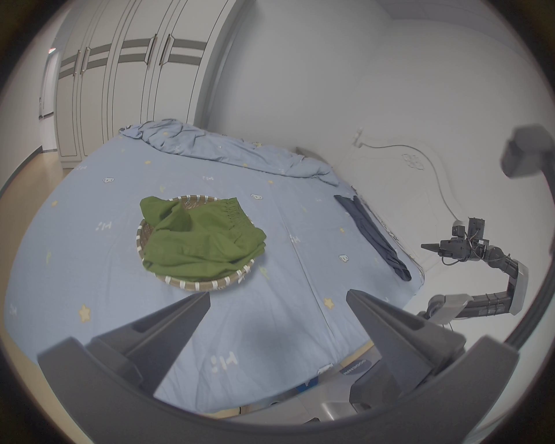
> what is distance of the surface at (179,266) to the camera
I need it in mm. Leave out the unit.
219
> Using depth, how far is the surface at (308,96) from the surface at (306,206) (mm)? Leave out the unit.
1534
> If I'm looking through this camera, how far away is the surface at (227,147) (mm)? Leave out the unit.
793
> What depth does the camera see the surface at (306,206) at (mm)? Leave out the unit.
746
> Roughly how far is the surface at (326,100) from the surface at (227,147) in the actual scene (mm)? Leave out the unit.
1531
